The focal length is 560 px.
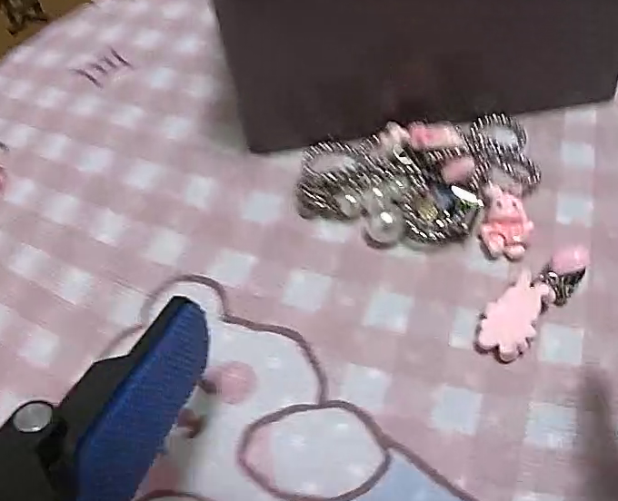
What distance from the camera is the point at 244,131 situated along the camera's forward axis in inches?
7.46

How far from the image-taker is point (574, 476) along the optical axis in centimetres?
12.1

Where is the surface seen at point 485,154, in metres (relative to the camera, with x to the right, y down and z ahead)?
(0.059, -0.032, 0.181)

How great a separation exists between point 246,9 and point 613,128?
0.450 feet

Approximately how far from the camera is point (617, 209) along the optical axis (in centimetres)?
16.1

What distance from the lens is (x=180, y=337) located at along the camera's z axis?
0.114 metres

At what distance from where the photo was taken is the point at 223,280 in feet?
0.553

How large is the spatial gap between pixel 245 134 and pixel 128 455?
12.5cm

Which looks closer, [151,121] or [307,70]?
[307,70]

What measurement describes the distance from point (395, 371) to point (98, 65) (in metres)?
0.191

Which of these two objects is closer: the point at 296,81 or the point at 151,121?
the point at 296,81

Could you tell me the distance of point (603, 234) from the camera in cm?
15.7

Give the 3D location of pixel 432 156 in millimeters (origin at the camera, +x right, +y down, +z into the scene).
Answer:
(39, -29, 172)

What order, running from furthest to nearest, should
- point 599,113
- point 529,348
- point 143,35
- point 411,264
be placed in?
point 143,35 > point 599,113 > point 411,264 > point 529,348

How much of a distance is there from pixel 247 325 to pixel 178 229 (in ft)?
0.142

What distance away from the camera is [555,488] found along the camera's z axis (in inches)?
4.73

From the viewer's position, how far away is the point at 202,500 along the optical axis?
0.132 metres
